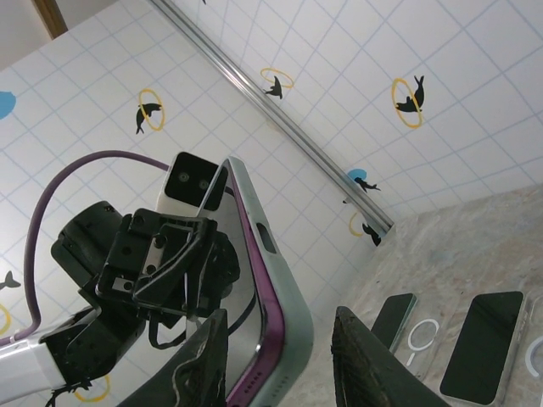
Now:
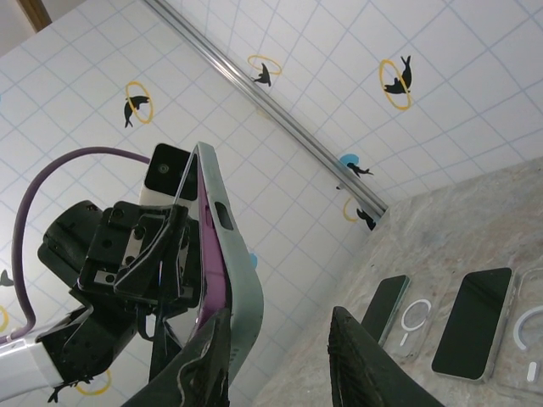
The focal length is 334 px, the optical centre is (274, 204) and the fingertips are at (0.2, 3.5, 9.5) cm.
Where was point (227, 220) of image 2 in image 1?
[269, 243]
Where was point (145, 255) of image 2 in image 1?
[170, 266]
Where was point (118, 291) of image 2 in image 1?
[137, 299]
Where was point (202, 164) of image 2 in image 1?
[237, 181]
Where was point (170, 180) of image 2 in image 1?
[190, 192]
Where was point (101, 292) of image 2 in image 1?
[118, 299]
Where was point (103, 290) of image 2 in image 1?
[120, 297]
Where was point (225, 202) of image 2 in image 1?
[265, 223]
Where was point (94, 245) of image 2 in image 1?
[114, 252]
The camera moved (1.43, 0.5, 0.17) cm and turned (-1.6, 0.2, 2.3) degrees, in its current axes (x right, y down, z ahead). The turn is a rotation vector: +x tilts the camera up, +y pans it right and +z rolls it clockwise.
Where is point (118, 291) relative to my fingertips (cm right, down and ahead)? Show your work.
In image 1: (137, 299)
Lens distortion: small
Corrected for the turn = (137, 299) rotated by (1.6, -0.2, -2.3) degrees = (140, 295)
Disparity in x = 140 - 118 = 22 px
Pixels from centre = 140 - 274 = -134 px
Depth = (focal length × move right - pixels from centre × move ahead) / disparity = (334 × 1.43 - (-134) × 0.17) / 22 = (477.62 - (-22.78)) / 22 = 500.4 / 22 = 22.7 cm
Right of the camera ≈ -10.8 cm
Down from the camera ≈ 6.0 cm
Offset = (right, down, depth) - fingertips = (-10.8, 6.0, 22.7) - (0.2, 3.5, 9.5) = (-11.0, 2.5, 13.2) cm
Would closing now pinch that exact spot? no
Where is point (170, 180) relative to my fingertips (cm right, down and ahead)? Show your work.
In image 1: (190, 192)
Lens distortion: small
Corrected for the turn = (190, 192) rotated by (1.6, -0.2, -2.3) degrees = (188, 186)
Disparity in x = 188 - 170 = 18 px
Pixels from centre = 188 - 274 = -86 px
Depth = (focal length × move right - pixels from centre × move ahead) / disparity = (334 × 1.43 - (-86) × 0.17) / 18 = (477.62 - (-14.62)) / 18 = 492.24 / 18 = 27.3 cm
Right of the camera = (x - centre x) × depth / focal length = (170 - 274) × 27.3 / 334 = -8.5 cm
Down from the camera = (y - centre y) × depth / focal length = (180 - 204) × 27.3 / 334 = -2.0 cm
Offset = (right, down, depth) - fingertips = (-8.5, -2.0, 27.3) - (0.2, 3.5, 9.5) = (-8.7, -5.5, 17.8) cm
Would closing now pinch that exact spot? no
